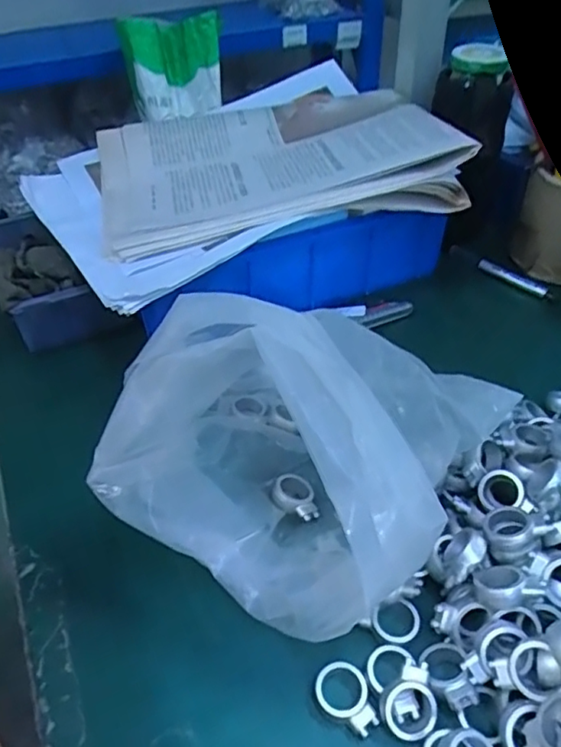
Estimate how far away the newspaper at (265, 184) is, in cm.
47.4
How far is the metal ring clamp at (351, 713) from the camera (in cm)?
28.7
